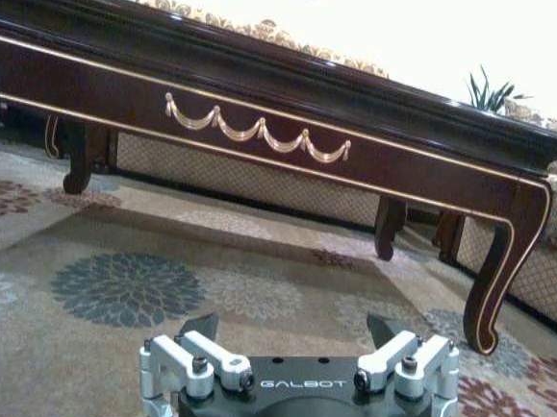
measured depth of the table at (255,109):
0.75 meters
measured depth of the spot at (399,60):
2.77 meters
measured depth of the spot at (519,12):
2.83 meters
measured depth of the spot at (139,316):
0.70 meters
measured depth of the spot at (39,322):
0.61 meters
measured depth of the spot at (503,135):
0.80 meters
closer one (the spot at (410,265), the spot at (342,4)):
the spot at (410,265)
